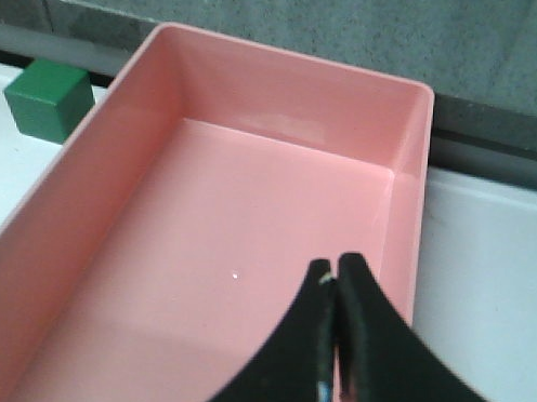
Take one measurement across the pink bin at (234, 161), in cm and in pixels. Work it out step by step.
Physical size ≈ 23.6 cm
Edge pixels: (14, 216), (417, 255)
Size in the image = √((417 - 14)² + (255 - 216)²) = 405 px
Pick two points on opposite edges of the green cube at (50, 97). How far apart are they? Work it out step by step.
Physical size ≈ 7.3 cm
Edge pixels: (19, 129), (79, 69)
Size in the image = √((79 - 19)² + (129 - 69)²) = 85 px
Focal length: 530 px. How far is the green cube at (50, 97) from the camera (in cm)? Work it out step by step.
Depth = focal length · physical size / size in the image = 530 · 7.3 / 85 = 45.5 cm
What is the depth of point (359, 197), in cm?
47.1
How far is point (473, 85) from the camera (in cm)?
45.9
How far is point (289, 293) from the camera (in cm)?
39.6
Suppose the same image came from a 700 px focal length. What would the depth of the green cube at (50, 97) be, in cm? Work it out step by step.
Depth = focal length · physical size / size in the image = 700 · 7.3 / 85 = 60.1 cm
